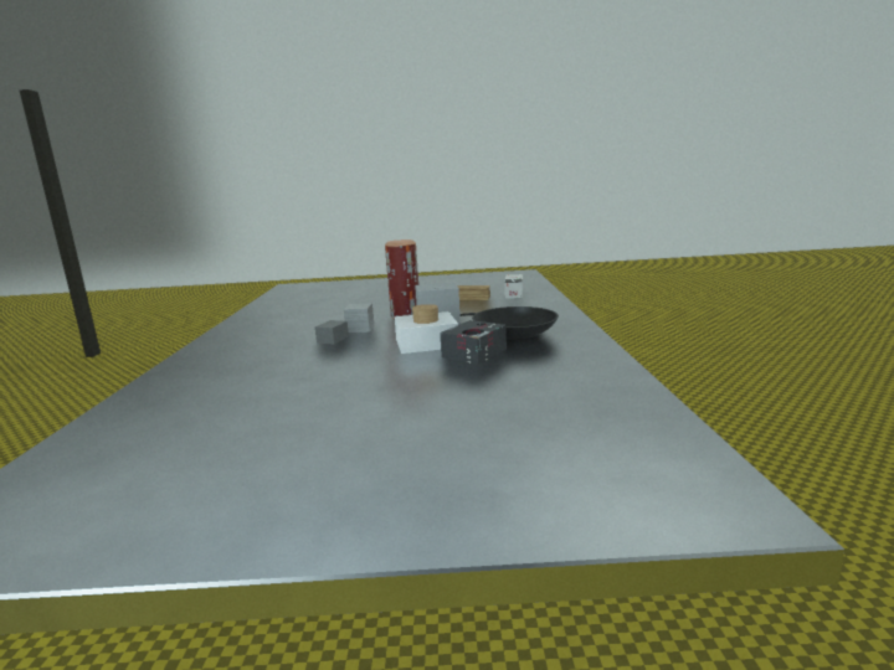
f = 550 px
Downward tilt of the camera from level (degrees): 16°
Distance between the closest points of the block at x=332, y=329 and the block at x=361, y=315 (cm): 1.8 centimetres
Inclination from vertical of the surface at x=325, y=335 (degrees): 0°
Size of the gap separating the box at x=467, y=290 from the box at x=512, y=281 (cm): 3.0 centimetres
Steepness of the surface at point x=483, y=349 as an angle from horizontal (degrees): 90°
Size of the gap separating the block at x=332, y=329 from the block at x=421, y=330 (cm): 8.4 centimetres
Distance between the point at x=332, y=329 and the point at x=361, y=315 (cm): 7.0 centimetres
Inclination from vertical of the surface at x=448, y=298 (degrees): 0°
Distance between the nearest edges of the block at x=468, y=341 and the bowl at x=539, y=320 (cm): 0.6 centimetres
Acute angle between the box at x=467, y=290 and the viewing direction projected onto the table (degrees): 77°
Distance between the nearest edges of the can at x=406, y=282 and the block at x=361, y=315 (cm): 4.0 centimetres
